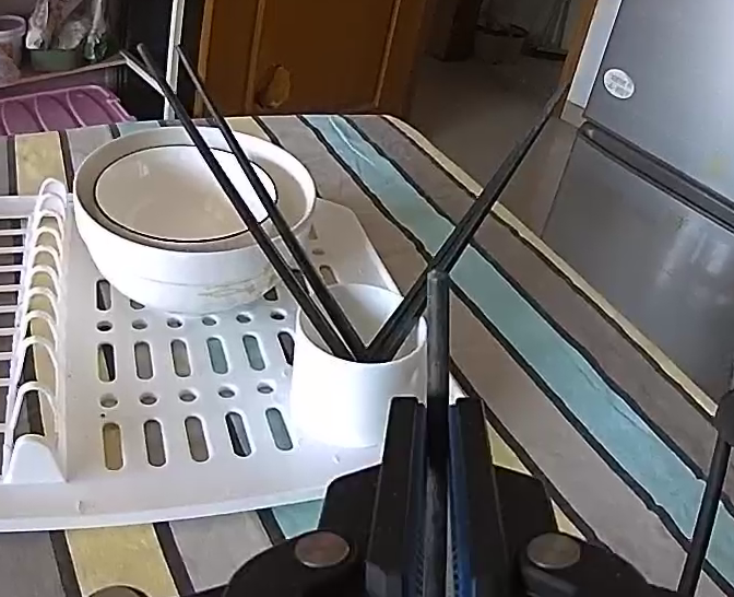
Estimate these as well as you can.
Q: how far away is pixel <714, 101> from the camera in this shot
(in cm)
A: 90.1 cm
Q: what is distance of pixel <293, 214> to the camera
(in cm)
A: 40.6 cm
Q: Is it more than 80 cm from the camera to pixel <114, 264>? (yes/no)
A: no
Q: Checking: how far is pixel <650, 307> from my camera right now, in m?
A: 1.104 m
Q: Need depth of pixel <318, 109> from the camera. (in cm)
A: 193.2 cm
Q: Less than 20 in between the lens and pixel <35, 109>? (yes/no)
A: no
